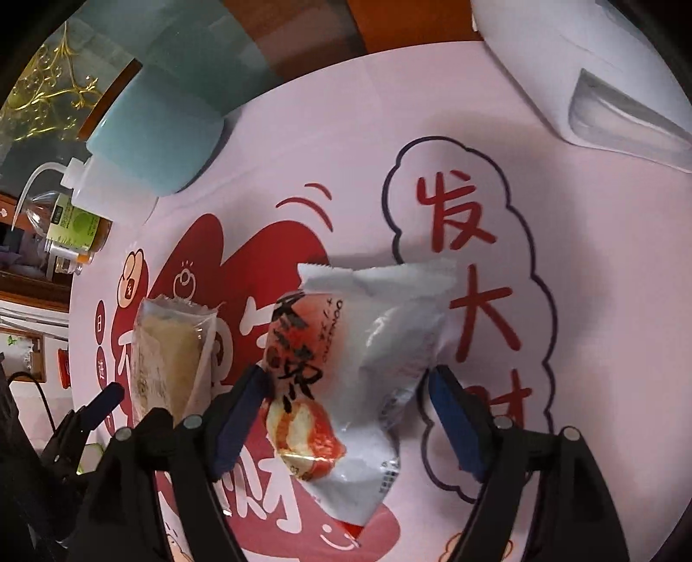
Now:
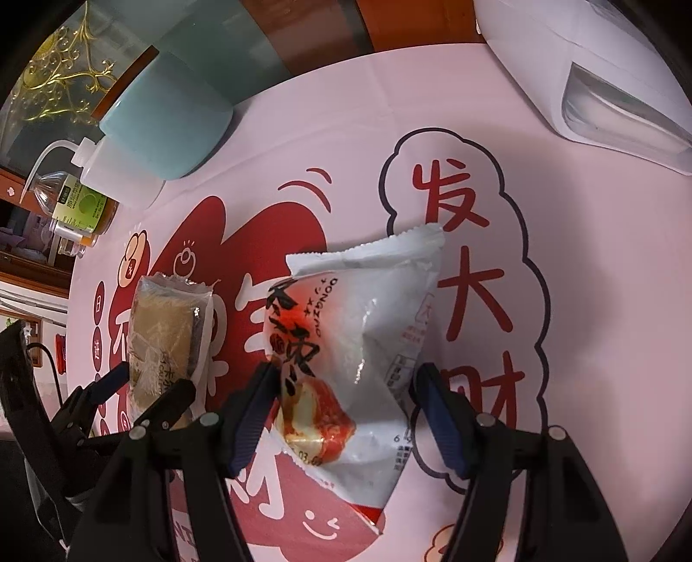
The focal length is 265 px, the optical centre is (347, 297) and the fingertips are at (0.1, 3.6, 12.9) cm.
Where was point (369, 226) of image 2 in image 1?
[374, 242]
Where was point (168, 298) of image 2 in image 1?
[170, 320]
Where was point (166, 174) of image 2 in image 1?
[159, 190]
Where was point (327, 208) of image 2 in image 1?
[329, 227]
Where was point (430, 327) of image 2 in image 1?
[439, 350]
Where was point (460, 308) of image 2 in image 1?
[469, 329]
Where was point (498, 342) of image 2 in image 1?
[506, 361]
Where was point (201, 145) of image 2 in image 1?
[193, 160]
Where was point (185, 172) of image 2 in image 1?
[178, 187]
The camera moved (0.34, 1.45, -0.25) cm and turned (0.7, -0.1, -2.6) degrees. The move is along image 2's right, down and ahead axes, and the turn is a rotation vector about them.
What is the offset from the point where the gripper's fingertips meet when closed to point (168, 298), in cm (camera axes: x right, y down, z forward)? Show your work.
Same point in image 1: (170, 320)
Lens distortion: too large to triangulate
Estimated depth ~ 15.2 cm
Right of the camera ~ -12.3 cm
Down from the camera ~ 0.0 cm
Offset = (right, down, depth) - fingertips = (-12.3, 0.0, 15.2) - (0.1, 3.6, 12.9) = (-12.4, -3.6, 2.3) cm
Between the fingers? no
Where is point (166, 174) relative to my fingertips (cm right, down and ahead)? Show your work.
Same point in image 1: (159, 190)
Lens distortion: too large to triangulate
Estimated depth ~ 21.0 cm
Right of the camera ~ -19.1 cm
Down from the camera ~ -13.1 cm
Offset = (right, down, depth) - fingertips = (-19.1, -13.1, 21.0) - (0.1, 3.6, 12.9) = (-19.2, -16.7, 8.1) cm
Between the fingers? no
